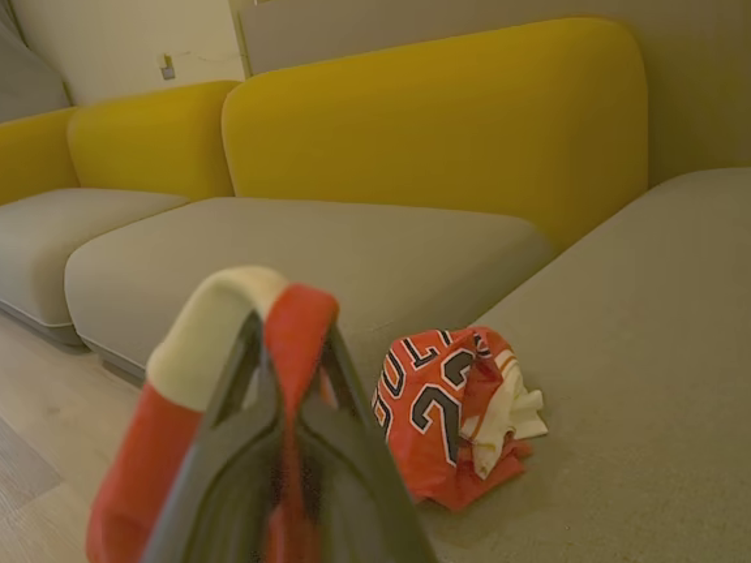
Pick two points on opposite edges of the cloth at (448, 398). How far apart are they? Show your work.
Actual size ≈ 14.0 cm
Edges: (410, 336), (500, 483)
Apparent size = √((500 - 410)² + (483 - 336)²) = 172 px
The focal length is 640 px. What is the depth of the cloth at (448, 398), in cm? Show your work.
Depth = focal length × actual size / apparent size = 640 × 14.0 / 172 = 52.1 cm
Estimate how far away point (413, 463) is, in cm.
50.3
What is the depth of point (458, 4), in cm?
159.4
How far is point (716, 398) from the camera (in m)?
0.55
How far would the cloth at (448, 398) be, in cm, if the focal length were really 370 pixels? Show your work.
Depth = focal length × actual size / apparent size = 370 × 14.0 / 172 = 30.1 cm
